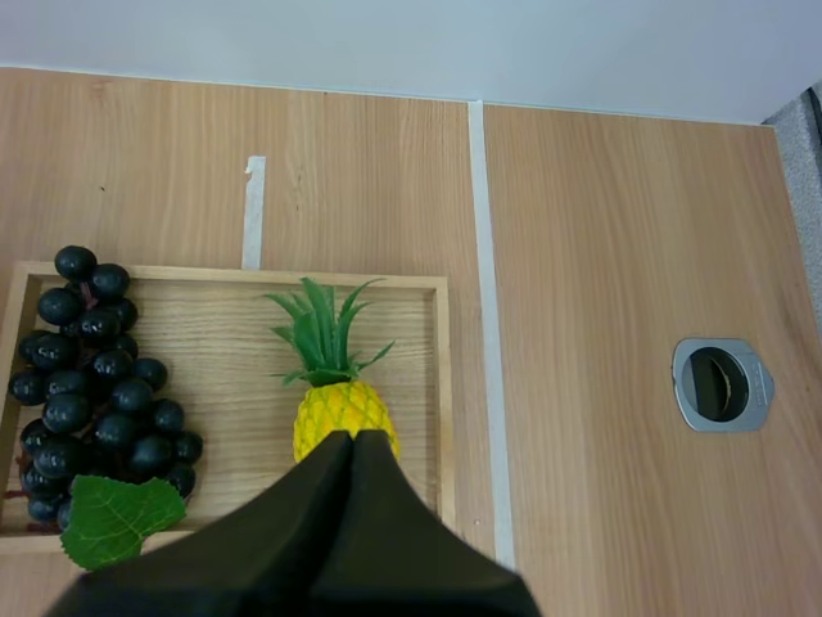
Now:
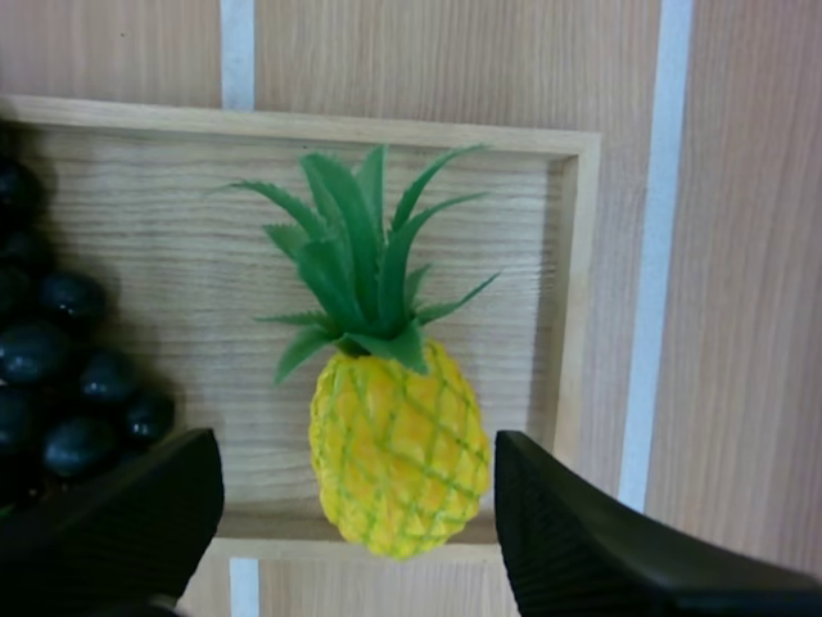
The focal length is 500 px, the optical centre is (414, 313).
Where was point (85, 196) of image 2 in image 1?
[158, 318]
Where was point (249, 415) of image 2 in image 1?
[248, 451]
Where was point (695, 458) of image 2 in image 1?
[537, 469]
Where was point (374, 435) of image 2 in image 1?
[332, 420]
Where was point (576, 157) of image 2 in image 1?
[435, 290]
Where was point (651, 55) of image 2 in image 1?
[473, 242]
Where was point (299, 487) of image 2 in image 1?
hidden
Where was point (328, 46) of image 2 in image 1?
[302, 240]
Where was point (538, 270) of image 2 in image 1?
[423, 353]
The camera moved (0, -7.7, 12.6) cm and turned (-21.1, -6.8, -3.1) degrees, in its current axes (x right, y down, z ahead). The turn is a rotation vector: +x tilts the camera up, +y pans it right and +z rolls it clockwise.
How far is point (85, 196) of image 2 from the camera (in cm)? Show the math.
Match in image 1: (158, 318)
Lens distortion: small
With the camera's turn undone = (158, 318) rotated by (21.1, 6.8, 3.1) degrees = (220, 118)
Disparity in x = 220 − 85 = 135 px
Pixels from centre = 220 − 414 = -194 px
Depth = (focal length × move right − pixels from centre × move ahead) ÷ disparity = (500 × 0 − (-194) × 12.6) ÷ 135 = (0 − (-2444.4)) ÷ 135 = 2444.4 ÷ 135 = 18.1 cm
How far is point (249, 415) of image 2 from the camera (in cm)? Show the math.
Match in image 1: (248, 451)
Lens distortion: small
With the camera's turn undone = (248, 451) rotated by (21.1, 6.8, 3.1) degrees = (314, 255)
Disparity in y = 255 − 415 = -160 px
Pixels from centre = 255 − 313 = -58 px
Depth = (focal length × move down − pixels from centre × move ahead) ÷ disparity = (500 × (-7.7) − (-58) × 12.6) ÷ (-160) = (-3850 − (-730.8)) ÷ (-160) = -3119.2 ÷ (-160) = 19.5 cm
